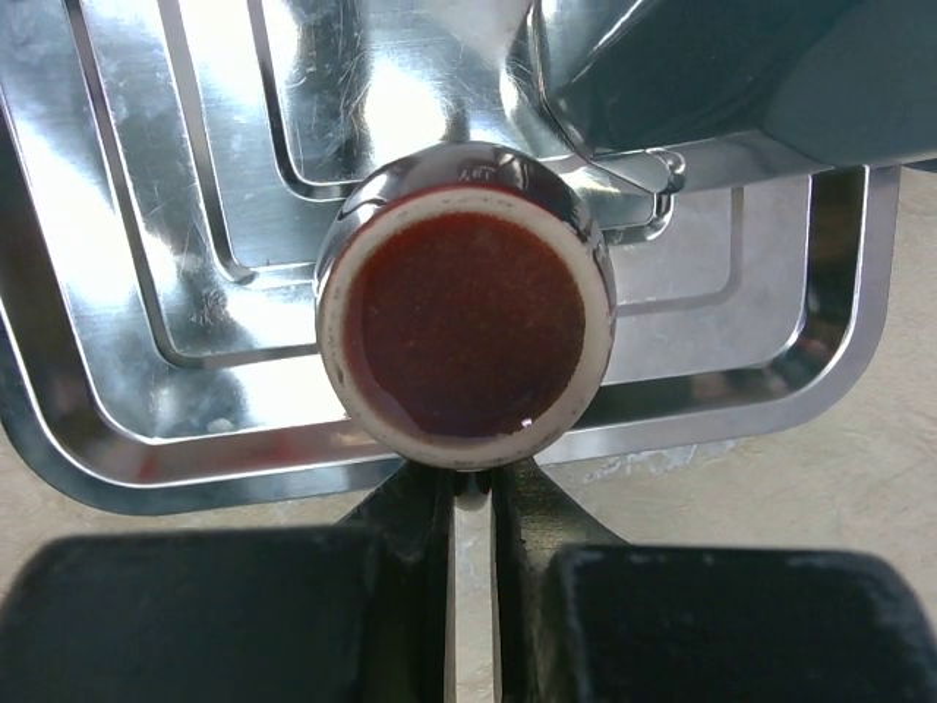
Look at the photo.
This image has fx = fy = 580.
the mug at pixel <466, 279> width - 42 mm.
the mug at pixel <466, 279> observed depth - 81 mm.
